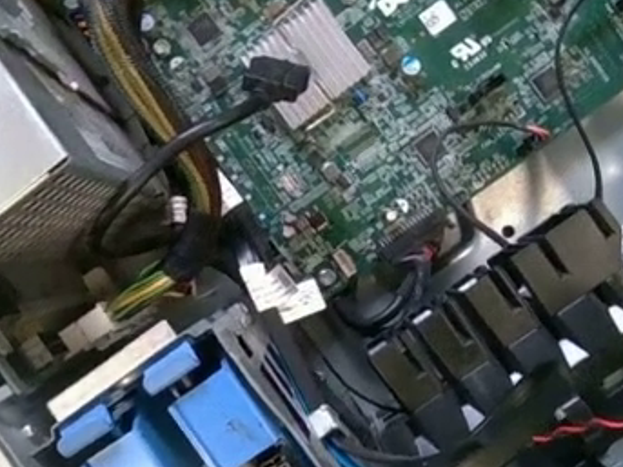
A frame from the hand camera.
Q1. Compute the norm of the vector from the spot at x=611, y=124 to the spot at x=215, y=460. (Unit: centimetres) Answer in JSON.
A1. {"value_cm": 26}

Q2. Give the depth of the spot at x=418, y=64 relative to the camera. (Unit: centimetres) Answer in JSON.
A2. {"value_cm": 34}

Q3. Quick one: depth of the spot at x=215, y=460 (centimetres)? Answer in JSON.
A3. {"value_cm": 20}

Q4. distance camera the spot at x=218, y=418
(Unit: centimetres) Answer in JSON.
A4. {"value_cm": 20}

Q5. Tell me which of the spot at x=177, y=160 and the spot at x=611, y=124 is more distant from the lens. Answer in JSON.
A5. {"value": "spot at x=611, y=124"}

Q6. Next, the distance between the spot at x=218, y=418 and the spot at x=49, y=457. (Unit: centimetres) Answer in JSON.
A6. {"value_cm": 5}

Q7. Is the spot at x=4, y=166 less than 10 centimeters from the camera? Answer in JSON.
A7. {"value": false}

